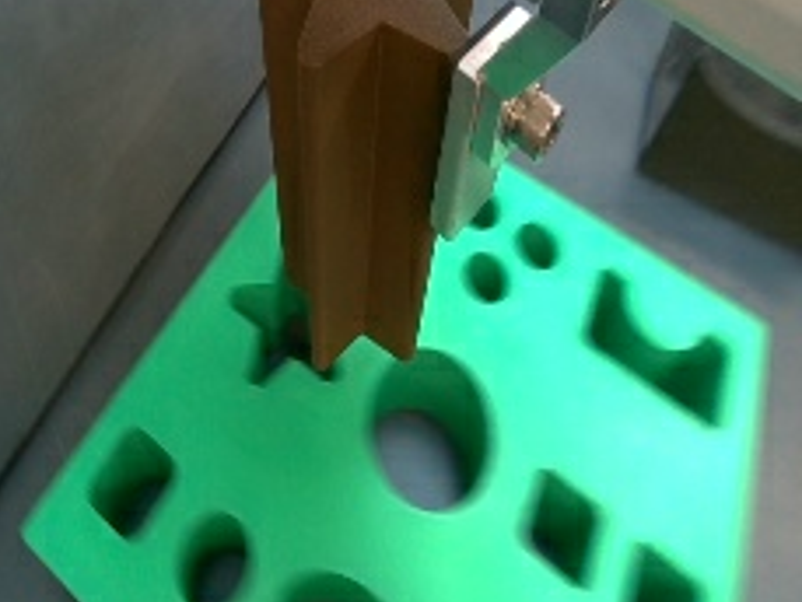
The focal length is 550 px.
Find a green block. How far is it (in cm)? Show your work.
Pixel: (597, 407)
Edges: (99, 425), (758, 425)
Apparent span = 758 - 99 = 659 px
True span: about 27.9 cm
Distance = focal length * true span / apparent span = 550 * 27.9 / 659 = 23.3 cm
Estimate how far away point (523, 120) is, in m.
0.104
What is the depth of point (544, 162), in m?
0.368
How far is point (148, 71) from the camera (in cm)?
31.5
